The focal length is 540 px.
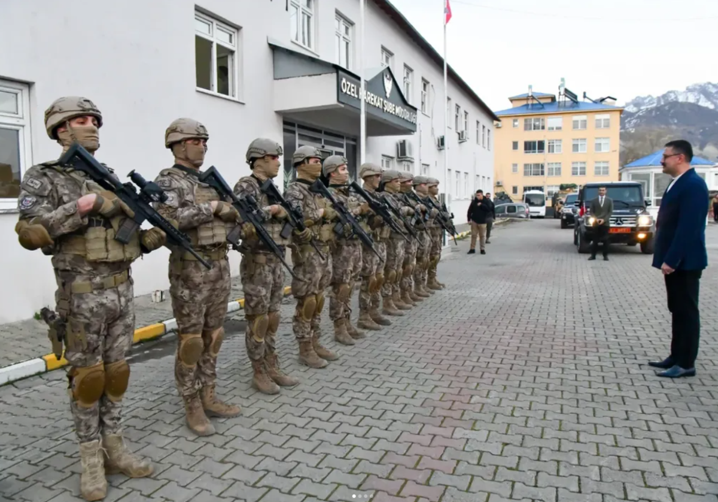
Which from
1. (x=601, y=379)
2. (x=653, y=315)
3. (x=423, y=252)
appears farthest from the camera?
(x=423, y=252)

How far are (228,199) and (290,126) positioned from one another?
8.42 meters

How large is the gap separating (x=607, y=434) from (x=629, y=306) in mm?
5032

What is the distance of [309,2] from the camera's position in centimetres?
1272

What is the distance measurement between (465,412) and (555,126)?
59833 millimetres

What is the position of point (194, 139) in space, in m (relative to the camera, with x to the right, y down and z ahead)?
(-1.16, -0.78, 3.79)

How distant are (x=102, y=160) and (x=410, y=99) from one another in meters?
14.1

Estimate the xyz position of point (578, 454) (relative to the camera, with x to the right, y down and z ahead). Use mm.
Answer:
(1381, 1276, 3396)

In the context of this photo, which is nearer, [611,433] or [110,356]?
[110,356]

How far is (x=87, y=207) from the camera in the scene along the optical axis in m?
2.78

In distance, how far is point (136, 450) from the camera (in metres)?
3.50

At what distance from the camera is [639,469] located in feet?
10.5

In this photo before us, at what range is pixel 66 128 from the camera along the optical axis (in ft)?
10.1

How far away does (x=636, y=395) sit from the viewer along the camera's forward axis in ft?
14.5

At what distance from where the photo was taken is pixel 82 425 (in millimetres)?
3039

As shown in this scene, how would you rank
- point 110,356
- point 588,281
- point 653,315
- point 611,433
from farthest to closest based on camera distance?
1. point 588,281
2. point 653,315
3. point 611,433
4. point 110,356

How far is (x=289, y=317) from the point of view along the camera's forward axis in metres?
7.63

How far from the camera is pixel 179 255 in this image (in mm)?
3686

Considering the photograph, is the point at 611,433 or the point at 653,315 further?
the point at 653,315

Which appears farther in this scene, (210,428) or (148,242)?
(210,428)

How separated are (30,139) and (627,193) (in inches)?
569

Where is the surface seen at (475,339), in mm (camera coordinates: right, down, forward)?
(1349, 1023, 6266)

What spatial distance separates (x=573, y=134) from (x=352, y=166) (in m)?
49.5
